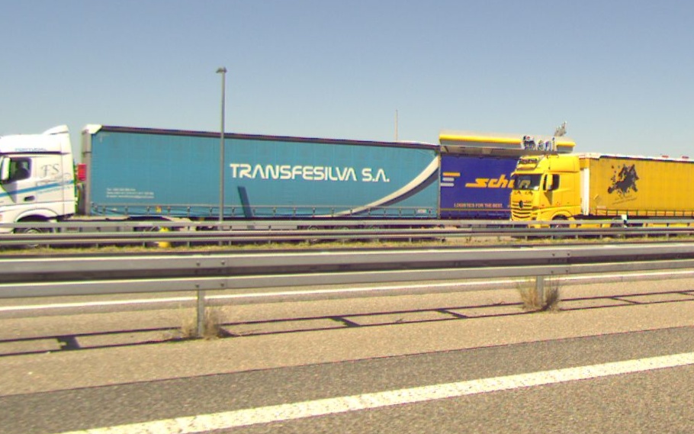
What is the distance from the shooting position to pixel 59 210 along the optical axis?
2796 cm

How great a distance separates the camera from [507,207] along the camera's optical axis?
3582 cm

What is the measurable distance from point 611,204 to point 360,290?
28.3m

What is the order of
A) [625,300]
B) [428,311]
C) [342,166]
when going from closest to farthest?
1. [428,311]
2. [625,300]
3. [342,166]

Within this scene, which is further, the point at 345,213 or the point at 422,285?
the point at 345,213

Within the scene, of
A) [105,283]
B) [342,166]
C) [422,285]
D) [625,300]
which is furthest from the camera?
[342,166]

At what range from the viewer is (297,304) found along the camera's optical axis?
30.7ft

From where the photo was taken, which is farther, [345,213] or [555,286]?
[345,213]

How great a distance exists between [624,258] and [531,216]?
22.0 m

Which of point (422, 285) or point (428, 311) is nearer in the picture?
point (428, 311)

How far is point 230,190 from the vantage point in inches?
1150

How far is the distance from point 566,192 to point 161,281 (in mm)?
29872

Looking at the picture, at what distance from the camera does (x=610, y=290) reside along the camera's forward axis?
10156 millimetres

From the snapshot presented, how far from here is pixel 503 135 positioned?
48988 millimetres

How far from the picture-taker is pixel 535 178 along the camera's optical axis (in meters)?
33.9

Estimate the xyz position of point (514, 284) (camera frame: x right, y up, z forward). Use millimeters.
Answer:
(2469, -968, 10876)

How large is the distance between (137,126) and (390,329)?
876 inches

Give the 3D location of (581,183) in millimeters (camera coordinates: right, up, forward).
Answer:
(11257, 1520, 34848)

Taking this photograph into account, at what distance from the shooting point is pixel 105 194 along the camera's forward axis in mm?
27657

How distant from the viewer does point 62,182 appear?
89.2 ft

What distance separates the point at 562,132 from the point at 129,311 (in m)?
45.9

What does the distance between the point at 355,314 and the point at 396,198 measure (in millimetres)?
23354

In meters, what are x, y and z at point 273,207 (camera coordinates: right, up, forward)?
(-2.73, 0.38, 29.86)
